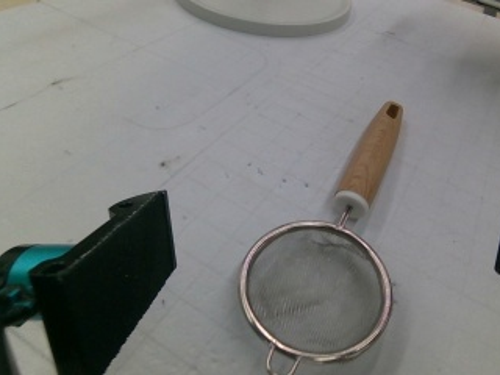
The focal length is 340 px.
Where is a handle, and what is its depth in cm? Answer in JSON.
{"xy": [371, 153], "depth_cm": 21.5}
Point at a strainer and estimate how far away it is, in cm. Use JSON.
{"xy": [314, 277], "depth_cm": 17.3}
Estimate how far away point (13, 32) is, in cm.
28.2
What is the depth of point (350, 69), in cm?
32.4
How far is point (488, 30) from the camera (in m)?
0.457
